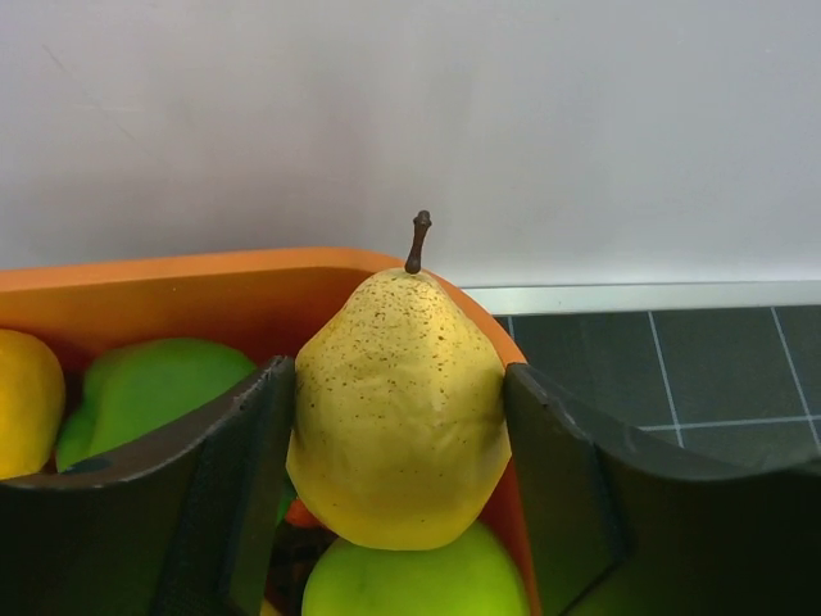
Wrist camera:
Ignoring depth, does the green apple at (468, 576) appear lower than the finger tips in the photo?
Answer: Yes.
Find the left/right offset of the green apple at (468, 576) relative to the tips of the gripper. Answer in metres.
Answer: With respect to the gripper tips, the lateral displacement of the green apple at (468, 576) is 0.020 m to the right.
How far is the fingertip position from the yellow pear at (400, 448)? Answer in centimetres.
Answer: The yellow pear at (400, 448) lies roughly 3.2 cm from the fingertips.
